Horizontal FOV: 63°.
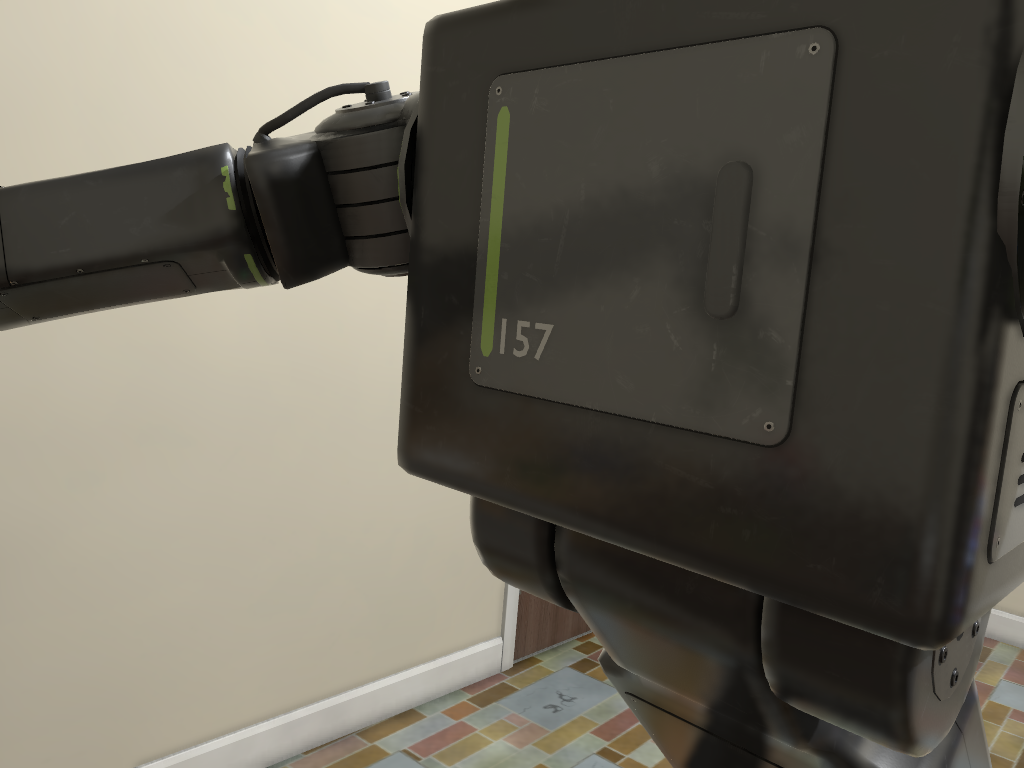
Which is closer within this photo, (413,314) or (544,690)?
(413,314)

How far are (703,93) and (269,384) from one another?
1443 mm

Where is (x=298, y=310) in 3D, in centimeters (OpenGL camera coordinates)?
(-42.5, 14.6, -166.2)

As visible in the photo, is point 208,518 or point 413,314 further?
point 208,518

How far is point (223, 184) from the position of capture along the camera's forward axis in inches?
18.84

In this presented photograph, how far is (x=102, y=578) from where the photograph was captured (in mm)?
1459

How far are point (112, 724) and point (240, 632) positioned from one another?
269 millimetres

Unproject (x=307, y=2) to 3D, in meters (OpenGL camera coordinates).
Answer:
(-0.387, 0.722, -1.580)

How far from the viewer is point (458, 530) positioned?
2.08 metres

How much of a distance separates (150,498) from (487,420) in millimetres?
1288

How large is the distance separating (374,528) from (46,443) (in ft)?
2.38

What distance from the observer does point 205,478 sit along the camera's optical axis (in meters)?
1.57

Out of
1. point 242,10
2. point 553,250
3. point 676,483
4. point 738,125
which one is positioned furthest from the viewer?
point 242,10

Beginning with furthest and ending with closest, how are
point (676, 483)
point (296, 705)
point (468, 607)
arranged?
point (468, 607) > point (296, 705) > point (676, 483)

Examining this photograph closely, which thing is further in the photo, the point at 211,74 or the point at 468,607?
the point at 468,607

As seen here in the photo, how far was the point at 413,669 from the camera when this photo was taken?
2.02 metres

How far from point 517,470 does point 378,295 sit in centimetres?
146.1

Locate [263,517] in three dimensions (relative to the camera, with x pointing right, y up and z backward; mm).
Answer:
(-498, -268, -1673)

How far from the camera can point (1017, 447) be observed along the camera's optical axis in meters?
0.28

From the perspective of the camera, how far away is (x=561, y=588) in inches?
17.55

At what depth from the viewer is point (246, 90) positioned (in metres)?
1.52

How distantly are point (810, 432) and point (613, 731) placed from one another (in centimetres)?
190.3

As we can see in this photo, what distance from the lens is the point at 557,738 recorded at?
1.95 meters
